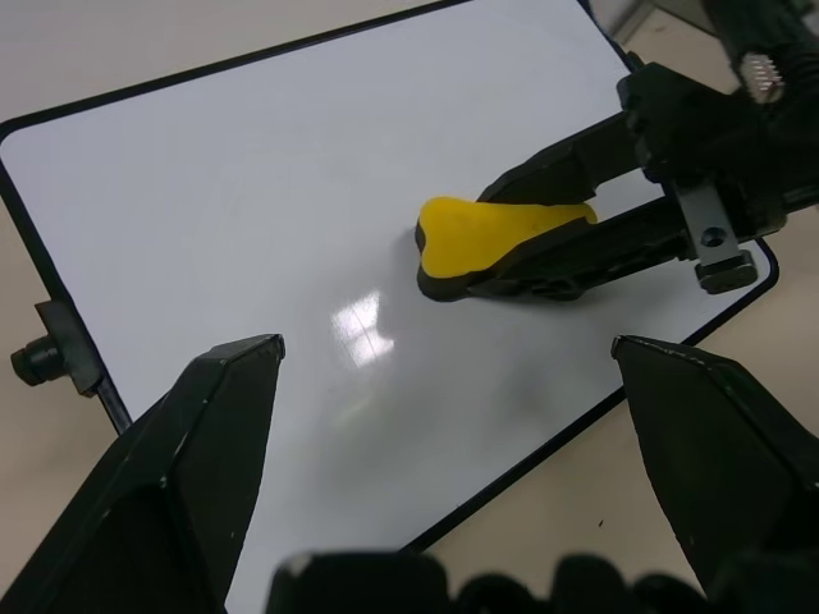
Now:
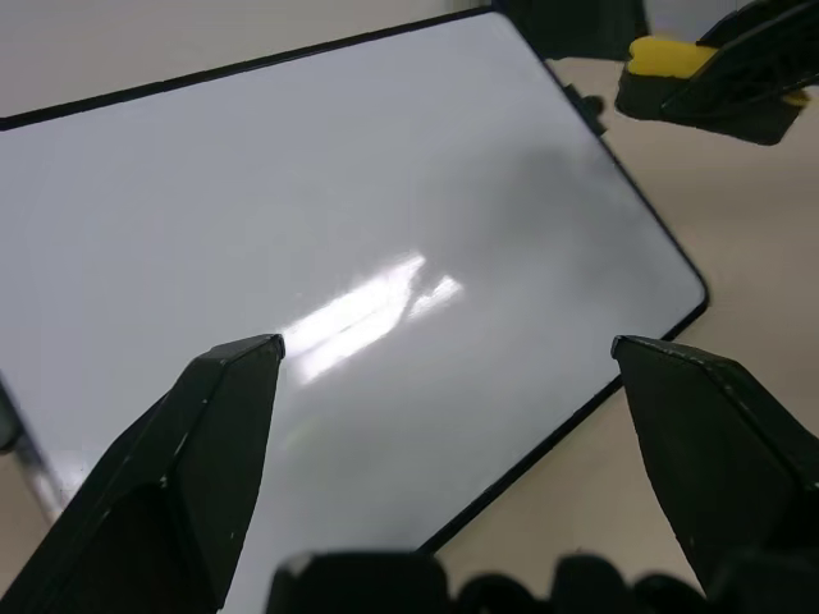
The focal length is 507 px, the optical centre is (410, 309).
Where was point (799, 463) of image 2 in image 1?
on the gripper
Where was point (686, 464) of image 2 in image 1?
on the gripper
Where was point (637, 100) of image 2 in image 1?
moved
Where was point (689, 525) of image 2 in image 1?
on the gripper
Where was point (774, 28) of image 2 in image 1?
out of view
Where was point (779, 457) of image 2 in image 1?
on the gripper
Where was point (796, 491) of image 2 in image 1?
on the gripper
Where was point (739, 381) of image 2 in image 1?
on the gripper
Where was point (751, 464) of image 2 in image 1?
on the gripper
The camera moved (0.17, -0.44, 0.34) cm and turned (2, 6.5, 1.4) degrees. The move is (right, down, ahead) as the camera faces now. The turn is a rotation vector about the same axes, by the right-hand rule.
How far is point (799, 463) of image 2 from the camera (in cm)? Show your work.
In image 1: it moves with the camera, so can't triangulate
Depth ≈ 6.1 cm
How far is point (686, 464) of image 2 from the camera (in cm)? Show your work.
In image 1: it moves with the camera, so can't triangulate
Depth ≈ 7.9 cm
